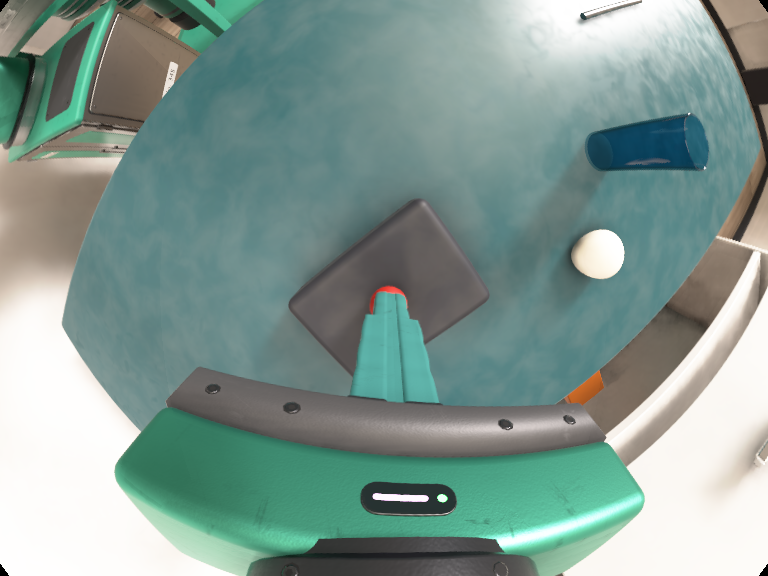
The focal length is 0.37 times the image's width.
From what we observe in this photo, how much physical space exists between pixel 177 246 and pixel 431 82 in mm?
307

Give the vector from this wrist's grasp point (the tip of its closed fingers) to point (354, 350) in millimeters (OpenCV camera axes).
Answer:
(-28, 37, 22)

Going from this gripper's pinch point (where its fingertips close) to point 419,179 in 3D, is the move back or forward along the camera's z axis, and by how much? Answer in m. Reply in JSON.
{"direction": "forward", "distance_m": 0.028}

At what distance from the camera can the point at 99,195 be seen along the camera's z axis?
646 mm

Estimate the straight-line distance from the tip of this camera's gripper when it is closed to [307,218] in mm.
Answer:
113

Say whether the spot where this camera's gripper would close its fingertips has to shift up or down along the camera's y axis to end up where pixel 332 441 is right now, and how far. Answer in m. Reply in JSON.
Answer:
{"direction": "down", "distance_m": 0.021}

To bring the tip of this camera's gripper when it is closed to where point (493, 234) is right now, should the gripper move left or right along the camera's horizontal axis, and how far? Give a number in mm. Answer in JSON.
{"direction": "right", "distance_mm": 99}

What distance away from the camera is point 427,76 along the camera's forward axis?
8.09 inches

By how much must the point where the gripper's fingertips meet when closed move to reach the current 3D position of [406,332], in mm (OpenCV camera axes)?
(8, 8, -65)

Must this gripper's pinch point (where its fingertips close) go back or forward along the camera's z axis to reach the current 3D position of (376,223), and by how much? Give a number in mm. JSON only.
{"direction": "forward", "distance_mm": 40}

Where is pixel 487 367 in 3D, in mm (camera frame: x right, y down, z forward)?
(114, 88, 293)

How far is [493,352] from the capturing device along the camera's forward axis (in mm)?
287

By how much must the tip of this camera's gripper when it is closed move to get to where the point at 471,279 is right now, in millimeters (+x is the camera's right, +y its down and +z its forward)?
(63, -21, 3)

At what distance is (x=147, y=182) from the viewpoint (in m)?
0.230

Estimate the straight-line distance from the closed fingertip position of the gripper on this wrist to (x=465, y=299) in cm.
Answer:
6.1

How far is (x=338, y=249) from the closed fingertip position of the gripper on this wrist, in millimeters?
82

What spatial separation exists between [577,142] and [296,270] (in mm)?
313

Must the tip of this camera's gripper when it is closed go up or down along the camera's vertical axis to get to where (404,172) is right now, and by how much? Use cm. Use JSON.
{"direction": "up", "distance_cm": 11.5}

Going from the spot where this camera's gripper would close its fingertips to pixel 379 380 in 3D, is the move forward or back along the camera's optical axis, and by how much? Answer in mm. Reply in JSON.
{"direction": "back", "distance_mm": 107}

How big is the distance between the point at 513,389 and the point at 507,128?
28.5cm
